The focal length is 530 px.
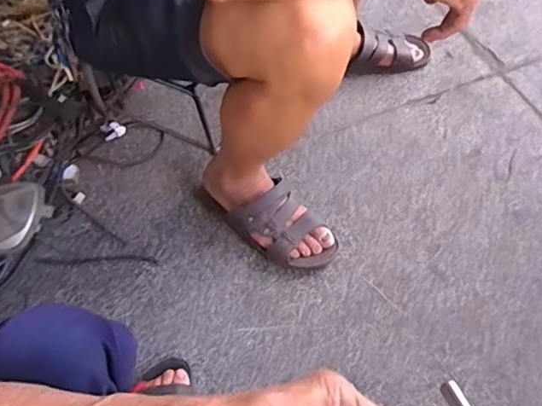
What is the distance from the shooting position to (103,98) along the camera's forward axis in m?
1.14

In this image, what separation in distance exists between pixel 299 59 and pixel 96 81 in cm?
70.8

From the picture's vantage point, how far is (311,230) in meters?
0.90

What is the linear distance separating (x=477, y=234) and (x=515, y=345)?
0.20 meters

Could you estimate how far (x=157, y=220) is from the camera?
99.4cm

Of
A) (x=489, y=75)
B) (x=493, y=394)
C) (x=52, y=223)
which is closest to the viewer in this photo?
(x=493, y=394)

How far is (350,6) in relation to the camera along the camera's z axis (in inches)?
22.50

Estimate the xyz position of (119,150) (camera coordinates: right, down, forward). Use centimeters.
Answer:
(-31.7, -10.9, 110.6)

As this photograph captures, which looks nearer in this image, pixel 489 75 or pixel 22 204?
pixel 22 204

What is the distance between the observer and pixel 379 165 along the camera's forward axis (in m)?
1.01

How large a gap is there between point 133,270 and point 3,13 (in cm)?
75.5

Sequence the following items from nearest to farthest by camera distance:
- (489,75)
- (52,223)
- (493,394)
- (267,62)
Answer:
(267,62)
(493,394)
(52,223)
(489,75)

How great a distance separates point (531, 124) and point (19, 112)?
100.2cm

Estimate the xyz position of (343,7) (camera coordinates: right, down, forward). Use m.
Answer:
(0.076, -0.206, 0.564)

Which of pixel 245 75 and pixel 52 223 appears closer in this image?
pixel 245 75

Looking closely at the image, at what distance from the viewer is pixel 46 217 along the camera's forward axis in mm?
997

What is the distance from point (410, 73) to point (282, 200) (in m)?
0.44

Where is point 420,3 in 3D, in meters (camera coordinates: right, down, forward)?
(0.345, -0.460, 1.238)

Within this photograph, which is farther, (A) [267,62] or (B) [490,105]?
(B) [490,105]

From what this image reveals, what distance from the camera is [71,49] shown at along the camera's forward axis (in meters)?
0.81

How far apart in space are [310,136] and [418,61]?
11.59 inches

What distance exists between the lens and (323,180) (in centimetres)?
100.5

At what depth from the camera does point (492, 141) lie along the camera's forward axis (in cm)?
101.9
